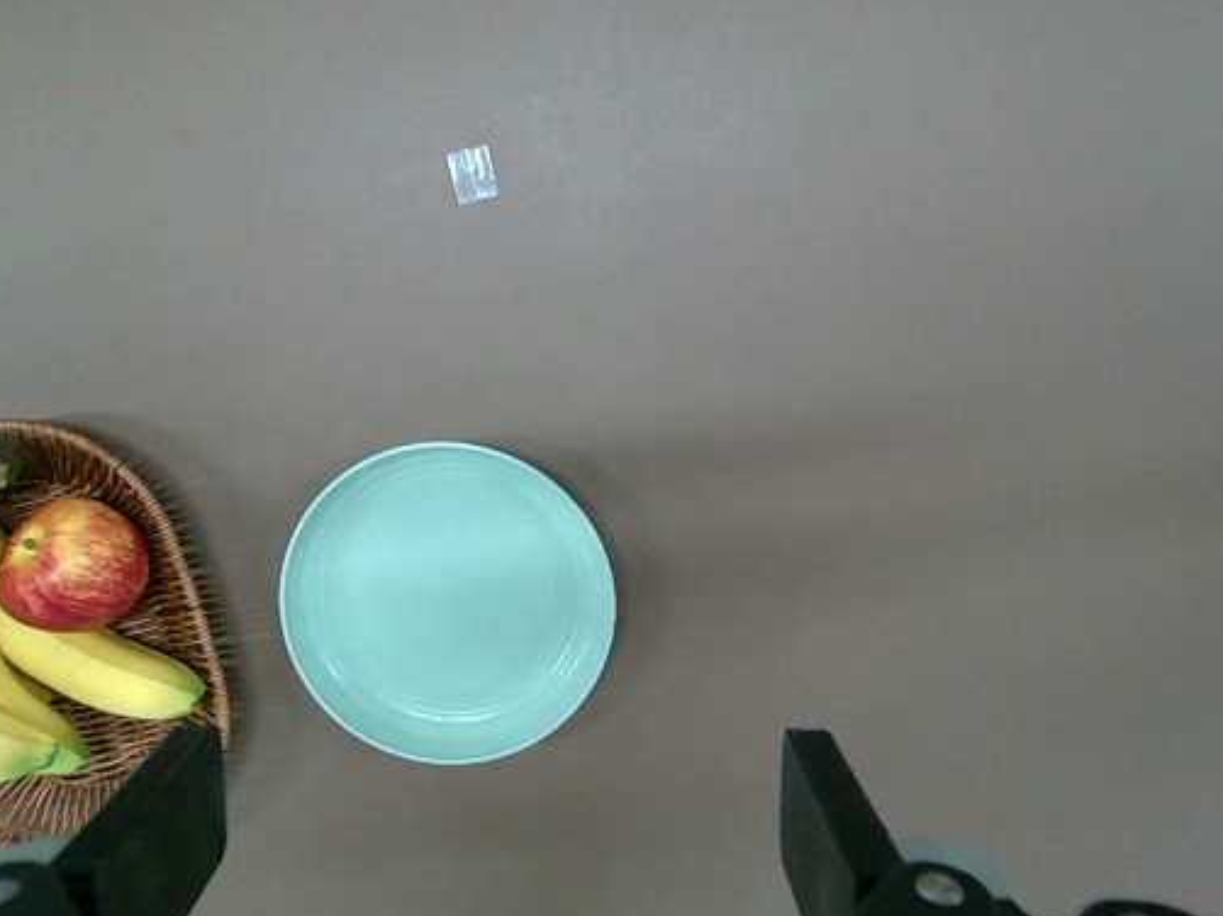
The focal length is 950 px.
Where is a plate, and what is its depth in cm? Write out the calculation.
Pixel: (447, 576)
Endpoints: (281, 604), (615, 604)
Size in pixels = 615 − 281 = 334 px
Actual size ≈ 19.8 cm
Depth = focal length × actual size ÷ size in pixels = 950 × 19.8 ÷ 334 = 56.3 cm
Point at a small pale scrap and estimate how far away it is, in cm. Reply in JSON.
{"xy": [473, 176], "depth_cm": 54.7}
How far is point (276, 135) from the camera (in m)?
0.546
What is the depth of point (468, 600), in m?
0.577
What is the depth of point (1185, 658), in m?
0.572
